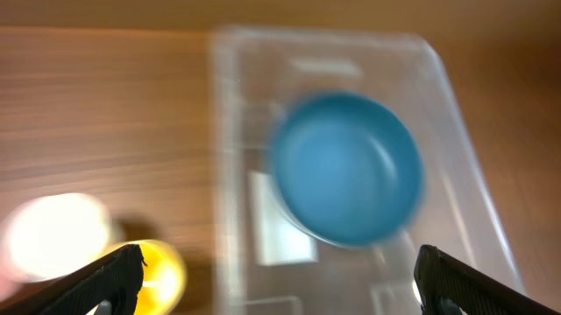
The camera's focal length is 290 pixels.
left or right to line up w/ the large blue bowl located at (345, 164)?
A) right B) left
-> A
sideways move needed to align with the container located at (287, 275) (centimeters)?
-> right by 0.7 cm
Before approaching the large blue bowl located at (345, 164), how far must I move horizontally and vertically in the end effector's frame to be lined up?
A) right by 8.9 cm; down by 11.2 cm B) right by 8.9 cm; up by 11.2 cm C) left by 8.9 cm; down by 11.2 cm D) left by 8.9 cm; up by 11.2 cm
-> A
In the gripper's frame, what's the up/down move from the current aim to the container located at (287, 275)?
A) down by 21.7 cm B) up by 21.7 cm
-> A
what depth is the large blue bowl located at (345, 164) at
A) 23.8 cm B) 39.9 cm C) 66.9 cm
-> B
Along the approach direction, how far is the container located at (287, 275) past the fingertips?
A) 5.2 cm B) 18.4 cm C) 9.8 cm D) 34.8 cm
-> B
